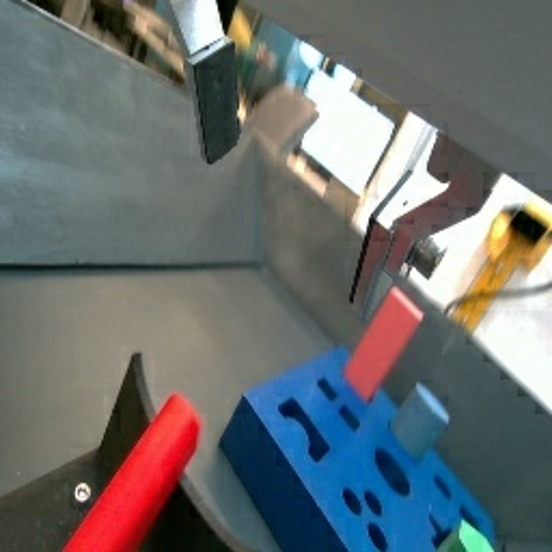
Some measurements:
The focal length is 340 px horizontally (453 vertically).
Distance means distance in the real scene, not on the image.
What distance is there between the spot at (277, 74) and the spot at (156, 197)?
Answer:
189.5 centimetres
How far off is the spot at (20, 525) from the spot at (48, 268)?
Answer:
20.4 centimetres
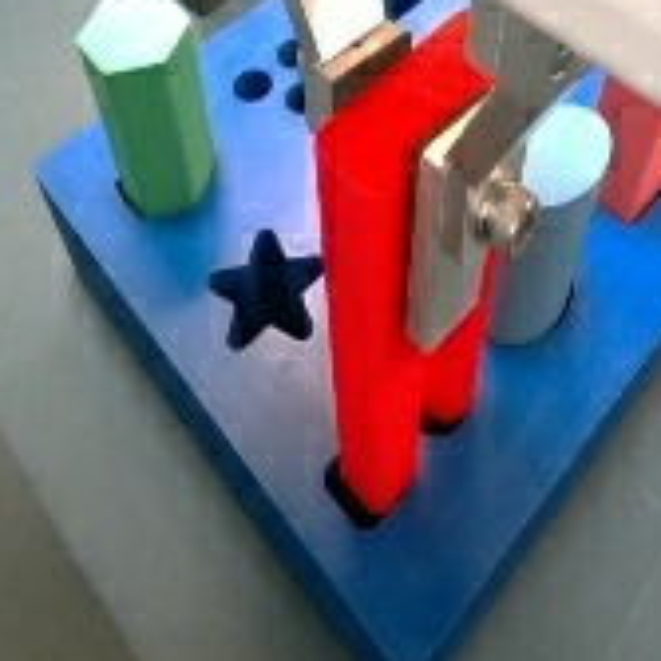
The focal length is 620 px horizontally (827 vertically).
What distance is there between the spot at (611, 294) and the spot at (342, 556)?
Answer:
12.7 centimetres
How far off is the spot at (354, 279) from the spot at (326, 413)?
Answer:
8.5 centimetres
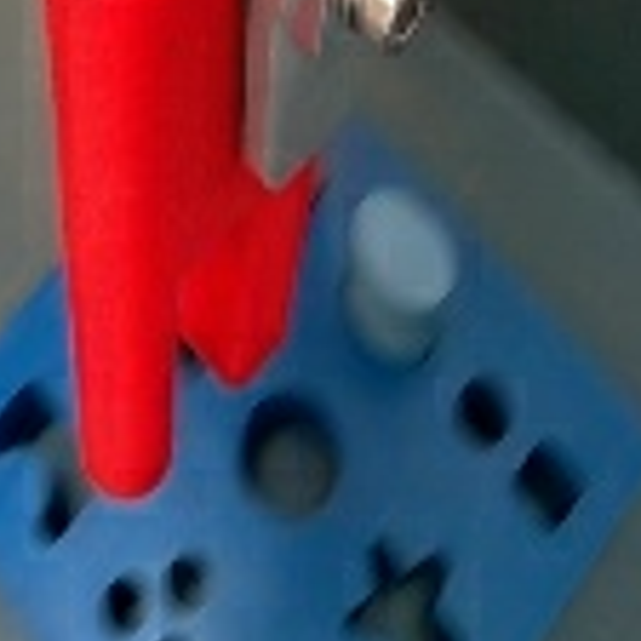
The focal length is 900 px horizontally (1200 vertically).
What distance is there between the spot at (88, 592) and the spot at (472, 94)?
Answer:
27.6 centimetres
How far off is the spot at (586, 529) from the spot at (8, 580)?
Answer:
23.6 centimetres
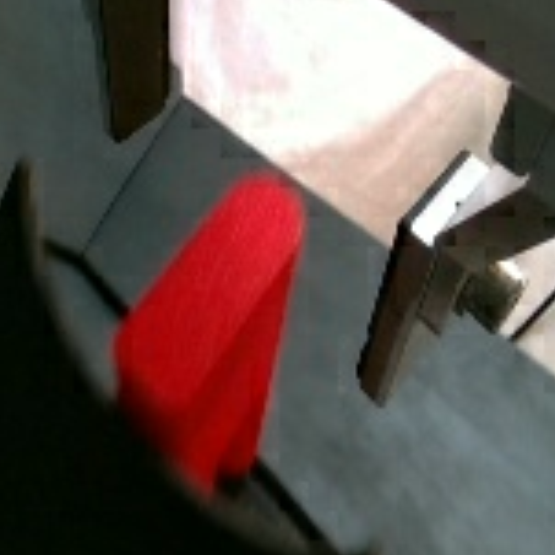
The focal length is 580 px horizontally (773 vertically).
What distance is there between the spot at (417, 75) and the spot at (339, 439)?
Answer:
34.5 centimetres
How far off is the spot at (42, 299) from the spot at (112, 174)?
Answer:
37.6 centimetres
